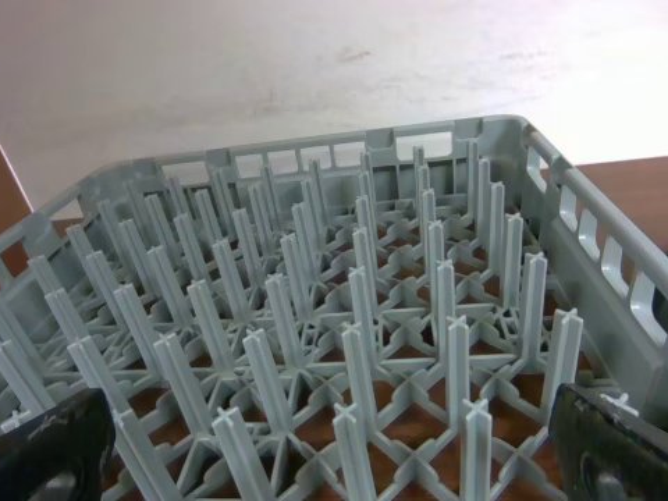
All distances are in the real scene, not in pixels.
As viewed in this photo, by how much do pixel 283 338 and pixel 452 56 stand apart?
399 millimetres

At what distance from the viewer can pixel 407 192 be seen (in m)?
0.529

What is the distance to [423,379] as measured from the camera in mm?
291

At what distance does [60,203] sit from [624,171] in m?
0.634

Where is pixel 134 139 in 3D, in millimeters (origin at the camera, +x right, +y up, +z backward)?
(-273, 151, -615)

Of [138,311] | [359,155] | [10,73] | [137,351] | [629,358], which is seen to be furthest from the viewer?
[10,73]

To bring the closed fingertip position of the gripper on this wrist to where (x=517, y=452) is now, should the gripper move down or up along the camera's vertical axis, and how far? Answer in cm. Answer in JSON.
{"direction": "down", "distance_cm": 7.5}

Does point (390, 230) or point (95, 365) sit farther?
point (390, 230)

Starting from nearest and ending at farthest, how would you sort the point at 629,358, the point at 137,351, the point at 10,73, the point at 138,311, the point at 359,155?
the point at 629,358 < the point at 138,311 < the point at 137,351 < the point at 359,155 < the point at 10,73

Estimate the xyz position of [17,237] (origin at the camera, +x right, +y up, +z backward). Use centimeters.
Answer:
(-28.2, 1.2, -40.0)

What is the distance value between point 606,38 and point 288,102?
37.4 cm

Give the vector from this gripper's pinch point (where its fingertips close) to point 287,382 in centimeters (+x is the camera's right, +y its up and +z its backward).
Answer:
(-3.1, -5.6, -21.5)

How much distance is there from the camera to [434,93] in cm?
55.1

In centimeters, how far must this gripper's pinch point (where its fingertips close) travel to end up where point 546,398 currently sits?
20.8

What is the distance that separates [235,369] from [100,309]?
160mm

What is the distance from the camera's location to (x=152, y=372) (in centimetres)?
32.9

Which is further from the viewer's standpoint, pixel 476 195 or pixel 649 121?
pixel 649 121

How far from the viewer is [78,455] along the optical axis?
8.3 centimetres

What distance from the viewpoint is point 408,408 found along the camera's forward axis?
0.283 metres

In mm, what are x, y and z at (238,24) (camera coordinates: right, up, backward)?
(-112, 266, -529)

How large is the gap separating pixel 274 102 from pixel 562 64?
1.136 feet

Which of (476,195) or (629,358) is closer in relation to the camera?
(629,358)

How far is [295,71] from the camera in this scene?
21.73 inches

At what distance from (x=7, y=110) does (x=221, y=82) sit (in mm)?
306

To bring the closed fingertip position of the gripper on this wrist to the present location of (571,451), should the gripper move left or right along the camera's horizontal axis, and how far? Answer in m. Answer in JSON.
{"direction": "right", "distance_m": 0.047}

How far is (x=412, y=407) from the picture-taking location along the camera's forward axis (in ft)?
0.928

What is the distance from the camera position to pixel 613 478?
77 millimetres
